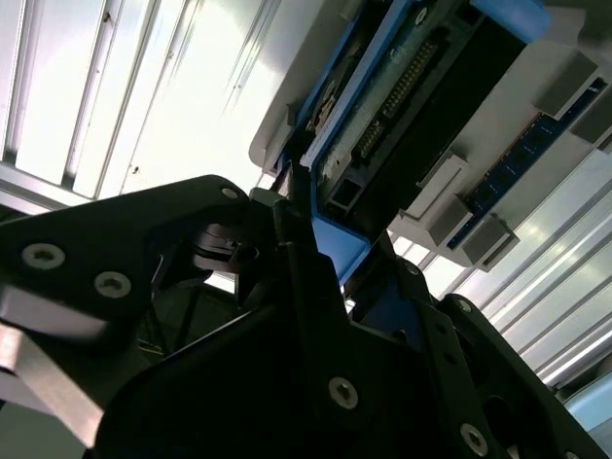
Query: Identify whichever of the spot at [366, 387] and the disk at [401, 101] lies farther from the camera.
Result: the disk at [401, 101]
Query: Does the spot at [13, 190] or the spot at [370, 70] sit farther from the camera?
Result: the spot at [13, 190]
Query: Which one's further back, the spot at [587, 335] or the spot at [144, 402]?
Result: the spot at [587, 335]
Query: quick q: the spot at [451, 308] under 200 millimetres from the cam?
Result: yes
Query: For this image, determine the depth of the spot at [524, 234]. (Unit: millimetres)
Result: 315 millimetres
